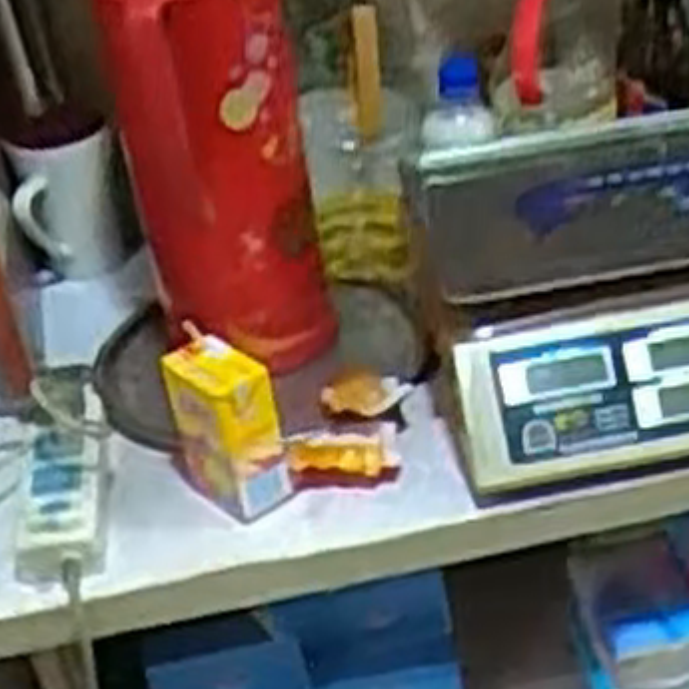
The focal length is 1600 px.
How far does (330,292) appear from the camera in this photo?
1.221 m

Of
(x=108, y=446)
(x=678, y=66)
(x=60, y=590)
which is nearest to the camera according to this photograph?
(x=60, y=590)

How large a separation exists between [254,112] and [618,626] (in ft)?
1.436

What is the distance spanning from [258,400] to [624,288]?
24.6 cm

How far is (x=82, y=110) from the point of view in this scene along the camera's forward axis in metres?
1.261

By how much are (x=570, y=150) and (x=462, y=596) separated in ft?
1.091

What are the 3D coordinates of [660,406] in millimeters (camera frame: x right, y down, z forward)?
(202, 39, 1014)

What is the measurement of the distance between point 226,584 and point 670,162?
445 mm

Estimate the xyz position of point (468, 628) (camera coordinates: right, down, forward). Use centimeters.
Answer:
(9.3, 21.4, 119.5)

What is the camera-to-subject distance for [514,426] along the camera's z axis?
1030 mm

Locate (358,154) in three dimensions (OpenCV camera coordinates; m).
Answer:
(0.012, -0.142, 1.235)

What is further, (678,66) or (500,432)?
(678,66)

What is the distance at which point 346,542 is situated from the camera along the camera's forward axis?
1.024 meters

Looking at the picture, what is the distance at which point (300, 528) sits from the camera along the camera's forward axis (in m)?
1.034

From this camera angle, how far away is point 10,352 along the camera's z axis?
1161 mm

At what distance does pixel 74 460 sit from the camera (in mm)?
1078

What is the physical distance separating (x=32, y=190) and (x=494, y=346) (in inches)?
17.73

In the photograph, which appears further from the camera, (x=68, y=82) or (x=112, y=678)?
(x=68, y=82)

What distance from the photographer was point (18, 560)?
101.9cm

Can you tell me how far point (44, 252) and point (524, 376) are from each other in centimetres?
46.9

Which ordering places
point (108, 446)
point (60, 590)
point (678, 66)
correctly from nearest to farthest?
point (60, 590)
point (108, 446)
point (678, 66)

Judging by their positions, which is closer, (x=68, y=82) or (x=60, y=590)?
(x=60, y=590)

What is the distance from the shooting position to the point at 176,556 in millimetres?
1074
